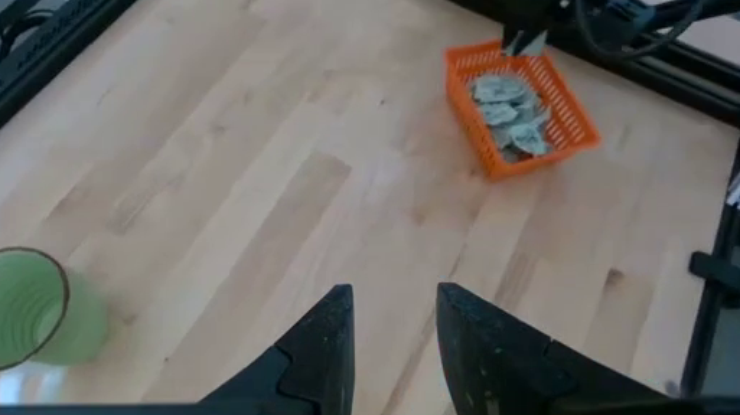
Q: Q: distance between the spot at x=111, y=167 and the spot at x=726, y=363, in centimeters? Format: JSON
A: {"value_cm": 64.9}
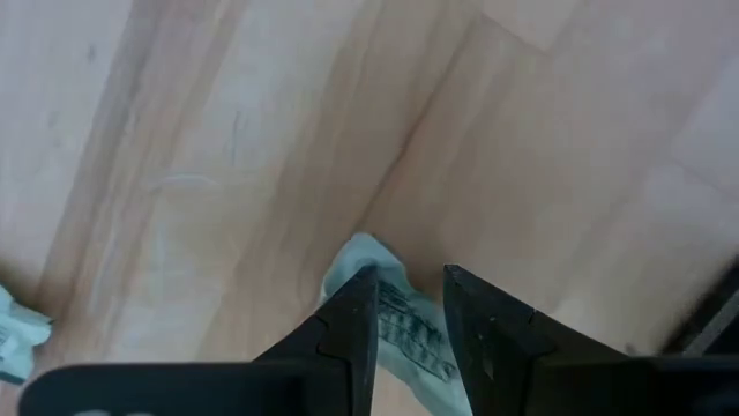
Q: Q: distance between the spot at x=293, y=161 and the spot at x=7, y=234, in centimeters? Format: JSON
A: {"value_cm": 8.1}
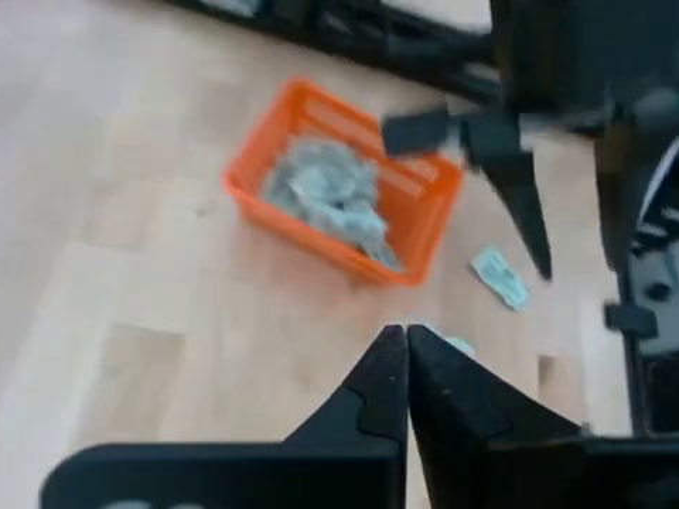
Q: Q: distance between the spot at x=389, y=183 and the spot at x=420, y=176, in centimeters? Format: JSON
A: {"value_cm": 2.9}
